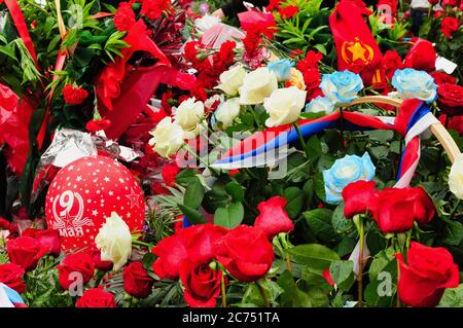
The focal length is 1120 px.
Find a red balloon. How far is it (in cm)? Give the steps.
Pixel: (93, 199)
Opposite edges: (46, 219), (137, 181)
Size in pixels = sqrt((137 - 46)**2 + (219 - 181)**2) = 99 px
Real size ~ 16.0 cm
Distance = focal length * real size / size in pixels = 1120 * 16.0 / 99 = 181.0 cm
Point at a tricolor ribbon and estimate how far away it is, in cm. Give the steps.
Pixel: (346, 120)
Opposite edges: (212, 164), (436, 122)
Size in pixels = sqrt((436 - 212)**2 + (164 - 122)**2) = 228 px
Real size ~ 31.2 cm
Distance = focal length * real size / size in pixels = 1120 * 31.2 / 228 = 153.3 cm
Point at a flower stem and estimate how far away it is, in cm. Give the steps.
Pixel: (360, 261)
Opposite edges: (360, 215), (360, 306)
Size in pixels = 306 - 215 = 91 px
Real size ~ 10.4 cm
Distance = focal length * real size / size in pixels = 1120 * 10.4 / 91 = 128.0 cm
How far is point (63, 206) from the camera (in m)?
1.82
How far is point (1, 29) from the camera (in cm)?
209.6
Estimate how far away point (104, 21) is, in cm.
213.5
